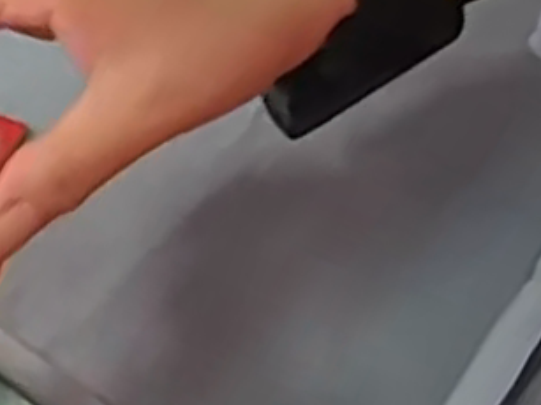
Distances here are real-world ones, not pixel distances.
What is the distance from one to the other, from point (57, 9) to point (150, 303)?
0.160m

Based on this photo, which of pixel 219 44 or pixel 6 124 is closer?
pixel 219 44

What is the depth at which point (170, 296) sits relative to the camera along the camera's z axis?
1.420ft

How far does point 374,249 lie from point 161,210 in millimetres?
82

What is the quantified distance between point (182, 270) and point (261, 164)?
52mm

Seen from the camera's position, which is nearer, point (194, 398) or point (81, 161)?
point (81, 161)

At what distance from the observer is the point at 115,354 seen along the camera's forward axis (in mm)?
424

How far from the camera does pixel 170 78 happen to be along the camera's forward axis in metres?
0.309

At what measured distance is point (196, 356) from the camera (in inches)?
16.95

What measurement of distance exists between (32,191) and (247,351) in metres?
0.157

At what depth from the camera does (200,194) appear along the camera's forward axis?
0.442m

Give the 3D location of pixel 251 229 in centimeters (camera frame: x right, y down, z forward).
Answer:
(-0.7, 1.0, 44.3)

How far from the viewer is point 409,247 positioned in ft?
1.475

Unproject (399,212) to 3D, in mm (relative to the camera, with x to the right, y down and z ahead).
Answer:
(49, 4, 454)

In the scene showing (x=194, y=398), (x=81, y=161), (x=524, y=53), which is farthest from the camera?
(x=524, y=53)

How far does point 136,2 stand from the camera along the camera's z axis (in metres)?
0.304

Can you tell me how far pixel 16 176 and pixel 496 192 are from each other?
8.71 inches

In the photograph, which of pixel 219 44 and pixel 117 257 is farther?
pixel 117 257

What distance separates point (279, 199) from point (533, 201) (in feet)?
0.314

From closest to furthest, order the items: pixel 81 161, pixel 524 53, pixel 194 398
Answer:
pixel 81 161, pixel 194 398, pixel 524 53

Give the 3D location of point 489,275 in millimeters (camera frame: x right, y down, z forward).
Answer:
(81, 28, 448)

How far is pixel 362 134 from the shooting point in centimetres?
46.4

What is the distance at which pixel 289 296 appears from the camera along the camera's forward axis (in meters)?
0.441
